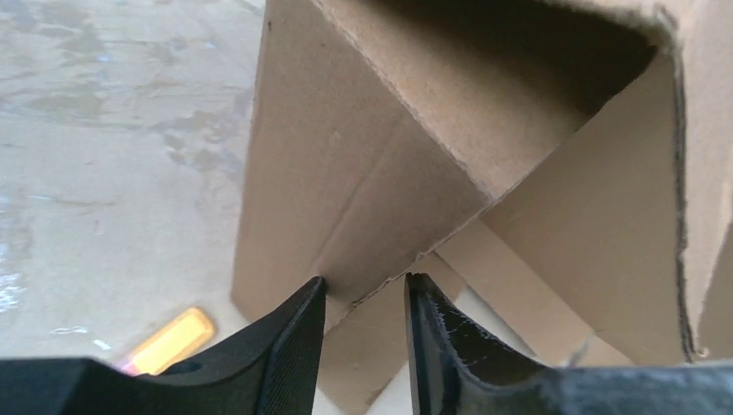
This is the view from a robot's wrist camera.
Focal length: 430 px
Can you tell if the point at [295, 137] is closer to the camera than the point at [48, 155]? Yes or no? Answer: Yes
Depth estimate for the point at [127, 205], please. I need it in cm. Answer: 29.2
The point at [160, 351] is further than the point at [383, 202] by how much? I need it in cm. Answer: 15.2
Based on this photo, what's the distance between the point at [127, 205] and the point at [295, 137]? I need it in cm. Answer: 22.5
